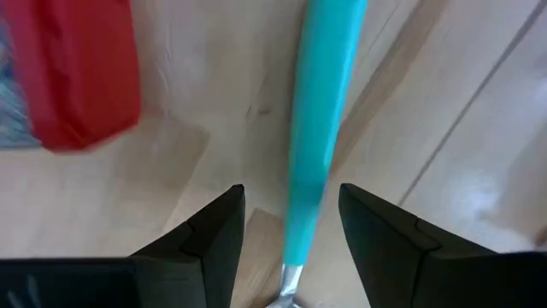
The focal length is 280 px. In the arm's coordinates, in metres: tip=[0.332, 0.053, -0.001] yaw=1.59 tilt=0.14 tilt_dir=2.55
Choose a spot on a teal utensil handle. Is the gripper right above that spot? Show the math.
Teal utensil handle: at (320, 128)
Where the gripper would land: (299, 200)
Offset right in the picture ≈ 0.007 m
Offset up in the picture ≈ 0.028 m
Picture right, in the arm's axes = (cos(yaw), sin(yaw)) = (cos(1.59), sin(1.59)) = (-0.019, 1.000)
Picture up, in the arm's axes = (-sin(yaw), cos(yaw)) = (-1.000, -0.019)
Move = offset right · picture right + offset up · picture up = 0.007 · (-0.019, 1.000) + 0.028 · (-1.000, -0.019) = (-0.028, 0.006) m
Target = tip + move = (0.332, 0.053) + (-0.028, 0.006) = (0.304, 0.059) m
Length of the move = √((-0.028)² + 0.006²) = 0.029 m
Lined up (within 0.02 m)? 0.029 ≥ 0.02, so no
